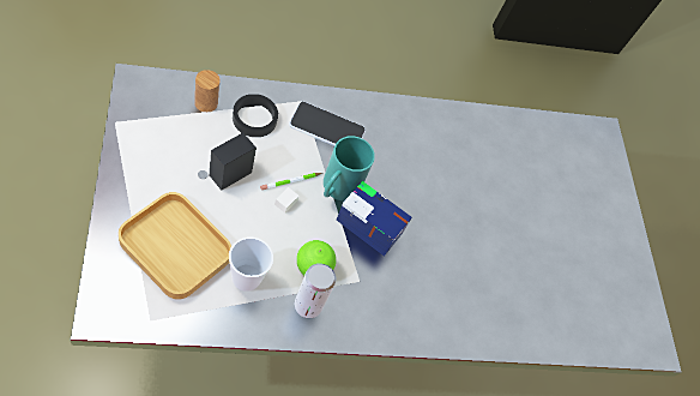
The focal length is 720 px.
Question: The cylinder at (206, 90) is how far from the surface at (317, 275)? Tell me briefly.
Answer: 0.47 meters

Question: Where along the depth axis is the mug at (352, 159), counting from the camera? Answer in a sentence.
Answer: I'd say 1.47 meters.

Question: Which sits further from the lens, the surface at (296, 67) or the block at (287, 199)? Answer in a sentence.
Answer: The surface at (296, 67) is deeper.

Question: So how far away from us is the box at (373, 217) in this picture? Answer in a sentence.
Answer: It's about 1.38 meters away.

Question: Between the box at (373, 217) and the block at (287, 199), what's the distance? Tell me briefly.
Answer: ~0.18 meters

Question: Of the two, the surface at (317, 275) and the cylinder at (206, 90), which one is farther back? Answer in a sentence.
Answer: The cylinder at (206, 90) is farther.

